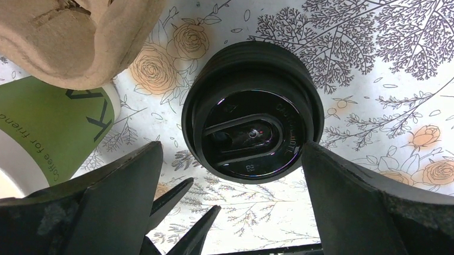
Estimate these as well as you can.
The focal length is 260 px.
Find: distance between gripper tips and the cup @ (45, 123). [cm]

Around 11.6 cm

